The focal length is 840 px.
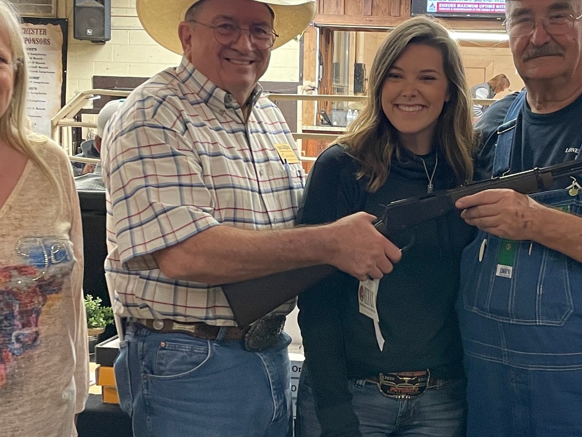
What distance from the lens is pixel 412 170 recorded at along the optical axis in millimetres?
1768

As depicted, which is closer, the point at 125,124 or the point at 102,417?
the point at 125,124

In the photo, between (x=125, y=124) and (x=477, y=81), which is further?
(x=477, y=81)

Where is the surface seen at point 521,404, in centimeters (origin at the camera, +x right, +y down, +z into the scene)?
(45, 36, 159)

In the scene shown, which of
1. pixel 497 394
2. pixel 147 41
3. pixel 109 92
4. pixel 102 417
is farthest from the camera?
pixel 147 41

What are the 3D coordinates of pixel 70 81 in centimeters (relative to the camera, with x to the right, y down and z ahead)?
(-207, -129, 829)

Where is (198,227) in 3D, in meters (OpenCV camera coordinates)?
(-0.18, 0.02, 1.65)

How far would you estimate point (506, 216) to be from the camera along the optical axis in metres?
1.56

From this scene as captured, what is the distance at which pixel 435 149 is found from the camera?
1802 millimetres

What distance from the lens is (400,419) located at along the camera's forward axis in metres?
1.71

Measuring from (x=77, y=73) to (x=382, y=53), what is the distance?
6954 mm

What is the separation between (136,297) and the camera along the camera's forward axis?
5.68ft

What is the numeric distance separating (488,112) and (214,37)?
0.65 meters

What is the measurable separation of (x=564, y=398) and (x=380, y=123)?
0.67m

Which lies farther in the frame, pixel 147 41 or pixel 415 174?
pixel 147 41

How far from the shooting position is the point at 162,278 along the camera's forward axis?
1.71m

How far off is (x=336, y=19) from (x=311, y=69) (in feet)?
1.63

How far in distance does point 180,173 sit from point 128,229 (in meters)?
0.15

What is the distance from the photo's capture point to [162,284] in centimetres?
171

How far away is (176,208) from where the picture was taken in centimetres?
166

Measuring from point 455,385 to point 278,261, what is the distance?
0.46 m

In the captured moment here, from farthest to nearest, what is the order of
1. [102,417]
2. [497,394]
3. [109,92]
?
[109,92], [102,417], [497,394]

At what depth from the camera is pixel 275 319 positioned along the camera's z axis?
1.79m
